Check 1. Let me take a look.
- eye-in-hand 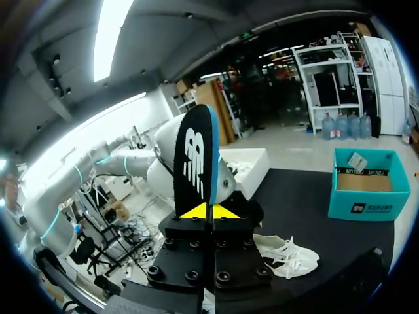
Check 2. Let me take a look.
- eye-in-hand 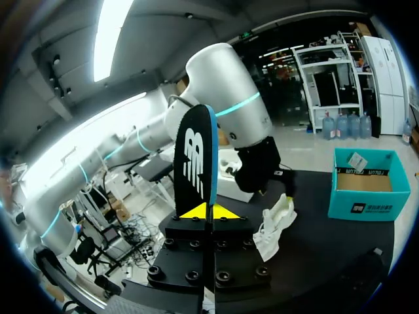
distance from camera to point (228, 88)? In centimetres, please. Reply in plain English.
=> Approximately 20 centimeters.
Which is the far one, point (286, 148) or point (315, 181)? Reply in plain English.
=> Point (286, 148) is farther.
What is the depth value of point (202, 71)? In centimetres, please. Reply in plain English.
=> The depth is 19 centimeters.
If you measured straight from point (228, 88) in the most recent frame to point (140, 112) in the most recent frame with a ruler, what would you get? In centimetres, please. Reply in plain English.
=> Roughly 497 centimeters.
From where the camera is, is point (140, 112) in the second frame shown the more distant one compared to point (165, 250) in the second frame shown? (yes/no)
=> Yes.
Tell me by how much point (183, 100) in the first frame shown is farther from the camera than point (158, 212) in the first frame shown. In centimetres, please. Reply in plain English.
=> Point (183, 100) in the first frame shown is farther by 308 centimeters.
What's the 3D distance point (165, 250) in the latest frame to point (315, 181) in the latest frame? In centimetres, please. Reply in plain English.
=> Around 75 centimeters.
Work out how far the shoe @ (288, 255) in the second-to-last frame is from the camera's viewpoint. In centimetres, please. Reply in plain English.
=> The depth is 27 centimeters.
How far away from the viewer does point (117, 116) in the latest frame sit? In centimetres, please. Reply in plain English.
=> About 377 centimeters.
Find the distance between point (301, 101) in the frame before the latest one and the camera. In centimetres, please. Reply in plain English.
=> It's about 261 centimeters away.
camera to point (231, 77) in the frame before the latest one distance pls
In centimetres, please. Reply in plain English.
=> Looks like 324 centimeters.
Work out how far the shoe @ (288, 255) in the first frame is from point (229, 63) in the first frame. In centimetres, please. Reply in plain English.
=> ~429 centimeters
